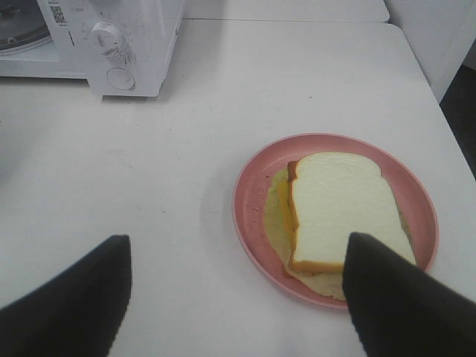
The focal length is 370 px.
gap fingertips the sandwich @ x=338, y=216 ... 0.255 m
